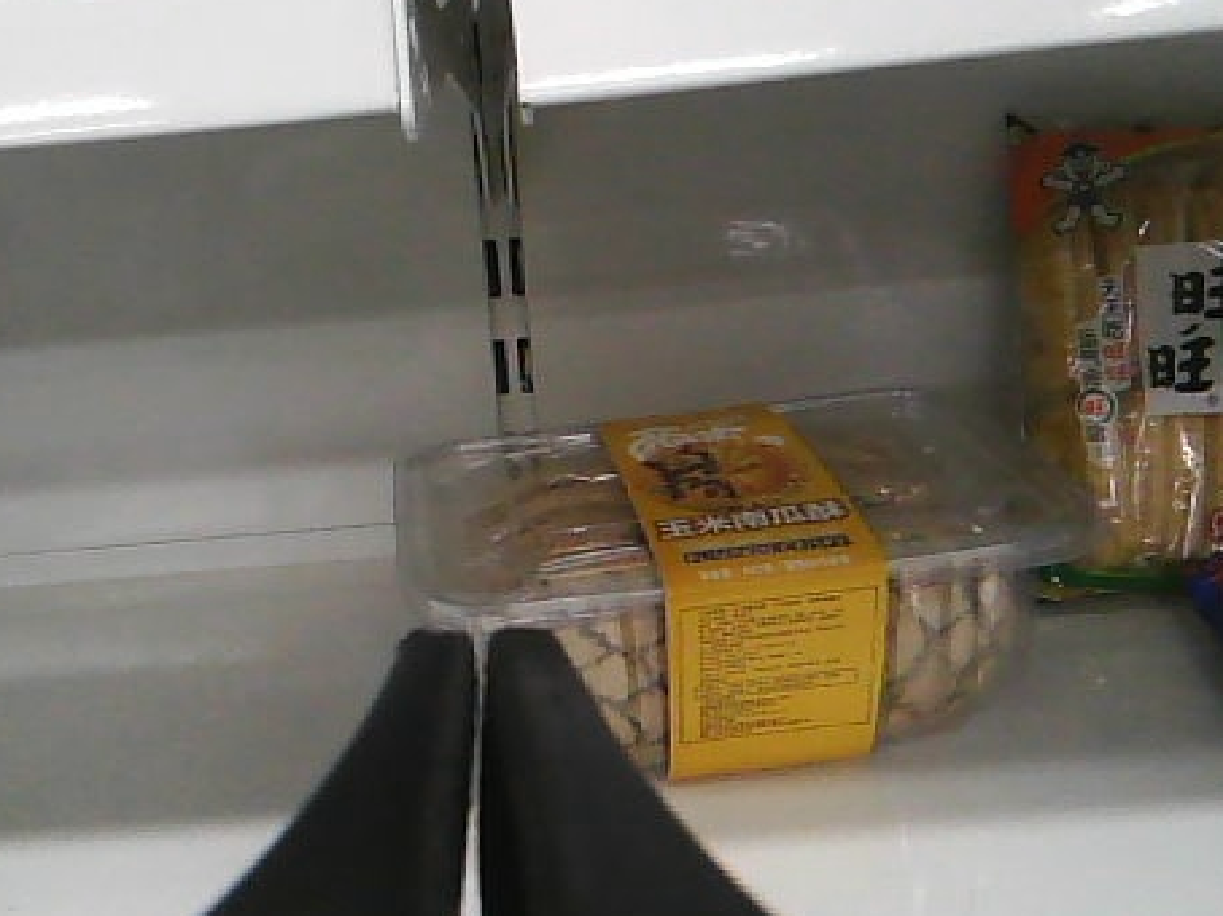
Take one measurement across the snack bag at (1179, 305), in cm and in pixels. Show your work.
Real size ≈ 18.0 cm
Opposite edges: (1171, 130), (1193, 560)
Size in pixels = √((1193 - 1171)² + (560 - 130)²) = 431 px
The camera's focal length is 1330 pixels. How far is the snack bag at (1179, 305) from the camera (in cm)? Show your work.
Depth = focal length × real size / size in pixels = 1330 × 18.0 / 431 = 55.5 cm
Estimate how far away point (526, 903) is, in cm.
7.7
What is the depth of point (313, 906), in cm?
7.4
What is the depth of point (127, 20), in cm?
24.5
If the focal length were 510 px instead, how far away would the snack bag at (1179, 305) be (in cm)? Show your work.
Depth = focal length × real size / size in pixels = 510 × 18.0 / 431 = 21.3 cm
